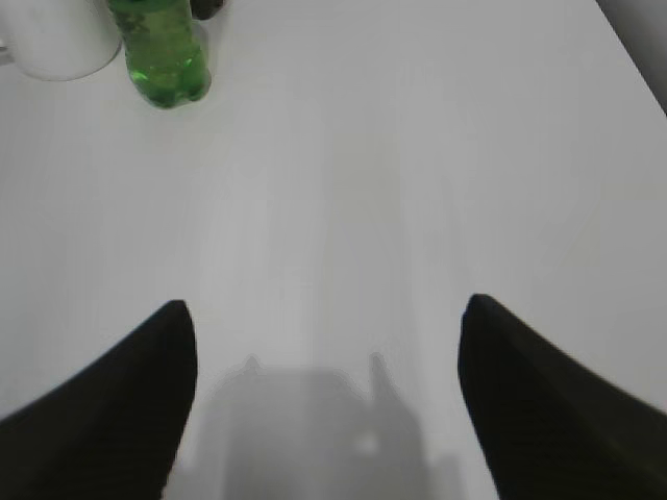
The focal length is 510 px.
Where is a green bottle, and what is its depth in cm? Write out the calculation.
Location: (165, 57)
Edge pixels: (126, 57), (195, 37)
Size in the image = √((195 - 126)² + (57 - 37)²) = 72 px
True size ≈ 5.2 cm
Distance = focal length × true size / size in the image = 510 × 5.2 / 72 = 36.8 cm
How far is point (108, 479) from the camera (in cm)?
7.6
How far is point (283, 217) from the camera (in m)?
0.344
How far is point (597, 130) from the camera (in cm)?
38.8
